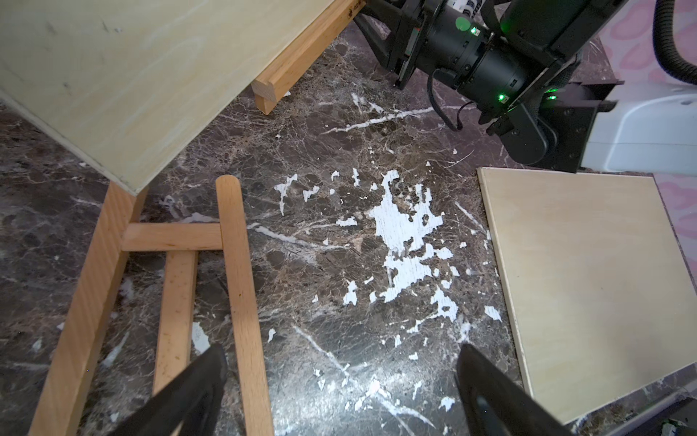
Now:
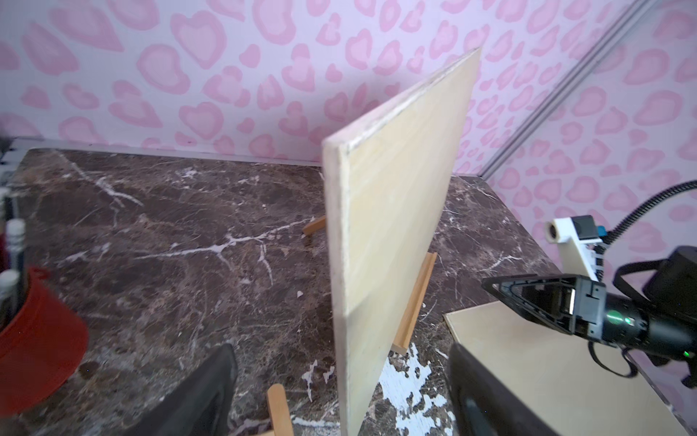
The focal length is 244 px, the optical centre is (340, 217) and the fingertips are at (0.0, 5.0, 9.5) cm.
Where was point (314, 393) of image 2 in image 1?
[287, 208]
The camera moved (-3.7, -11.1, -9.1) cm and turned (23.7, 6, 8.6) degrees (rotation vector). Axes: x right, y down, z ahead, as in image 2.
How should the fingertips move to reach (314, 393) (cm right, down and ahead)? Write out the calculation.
Match in image 1: (287, 208)
Lens distortion: small, but non-square pixels can throw off triangulation
Depth ≈ 30.7 cm
Right of the camera ≈ -3.3 cm
Down from the camera ≈ 20.8 cm
From the fingertips = (right, down, depth) − fingertips = (-3.3, 20.8, 30.7) − (0.0, 5.0, 9.5) = (-3.3, 15.8, 21.2) cm
Between the fingers? no
